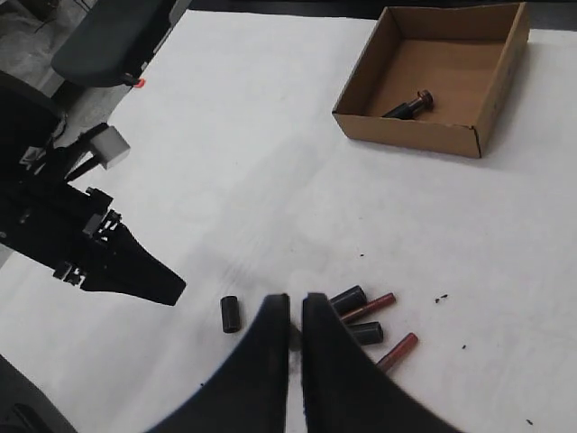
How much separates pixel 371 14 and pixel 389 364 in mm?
447

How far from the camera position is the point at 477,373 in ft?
1.123

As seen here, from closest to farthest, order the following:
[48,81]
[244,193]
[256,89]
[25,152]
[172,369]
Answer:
1. [25,152]
2. [172,369]
3. [244,193]
4. [256,89]
5. [48,81]

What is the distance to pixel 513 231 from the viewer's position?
381 mm

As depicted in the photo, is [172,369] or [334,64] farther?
[334,64]

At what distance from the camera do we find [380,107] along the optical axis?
19.92 inches

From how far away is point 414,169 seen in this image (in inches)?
17.82

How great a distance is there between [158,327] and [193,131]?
0.923 ft

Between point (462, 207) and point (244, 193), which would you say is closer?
point (462, 207)

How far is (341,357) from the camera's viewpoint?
0.282 ft

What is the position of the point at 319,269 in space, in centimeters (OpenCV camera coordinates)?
(2.6, 7.4, 44.5)

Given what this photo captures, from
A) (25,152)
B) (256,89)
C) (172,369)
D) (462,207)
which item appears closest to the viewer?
(25,152)

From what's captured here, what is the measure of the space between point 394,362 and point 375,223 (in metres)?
0.133

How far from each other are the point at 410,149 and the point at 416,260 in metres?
0.124

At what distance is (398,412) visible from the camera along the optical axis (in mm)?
69

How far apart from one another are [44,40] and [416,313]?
2337 mm

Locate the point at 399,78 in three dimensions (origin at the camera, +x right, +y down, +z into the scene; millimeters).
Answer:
(123, -137, 514)

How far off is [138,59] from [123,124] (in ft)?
2.677

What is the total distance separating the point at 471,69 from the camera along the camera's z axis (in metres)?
0.475

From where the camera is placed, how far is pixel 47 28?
2163 mm

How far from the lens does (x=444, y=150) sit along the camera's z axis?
0.438 meters

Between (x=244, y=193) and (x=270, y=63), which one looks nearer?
(x=244, y=193)

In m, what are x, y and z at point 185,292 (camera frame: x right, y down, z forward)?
(-0.125, 0.111, 0.505)
